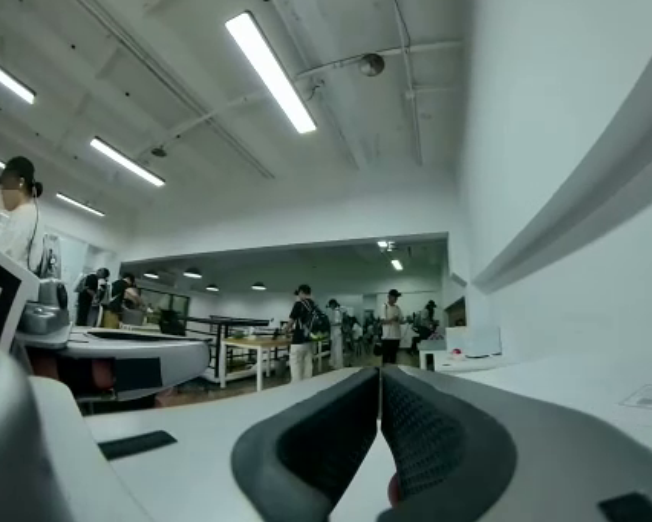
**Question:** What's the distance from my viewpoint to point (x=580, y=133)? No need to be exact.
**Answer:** 0.3 m

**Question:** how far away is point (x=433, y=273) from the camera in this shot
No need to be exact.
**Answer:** 4.3 m

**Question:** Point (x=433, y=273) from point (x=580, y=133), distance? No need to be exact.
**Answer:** 4.3 m

